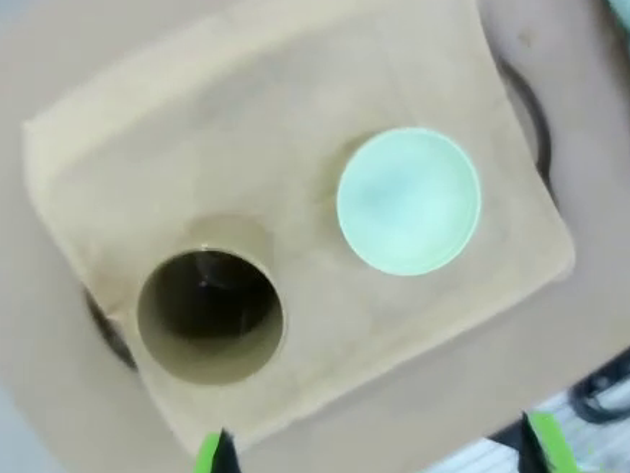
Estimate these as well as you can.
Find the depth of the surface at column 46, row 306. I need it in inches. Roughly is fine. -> 17 in.
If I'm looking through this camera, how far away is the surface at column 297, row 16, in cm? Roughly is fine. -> 40 cm.
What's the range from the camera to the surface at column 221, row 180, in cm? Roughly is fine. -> 43 cm.
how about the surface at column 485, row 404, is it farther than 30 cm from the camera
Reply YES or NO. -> YES.
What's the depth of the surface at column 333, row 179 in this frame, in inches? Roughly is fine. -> 17 in.
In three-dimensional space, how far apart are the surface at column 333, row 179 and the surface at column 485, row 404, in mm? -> 283 mm.
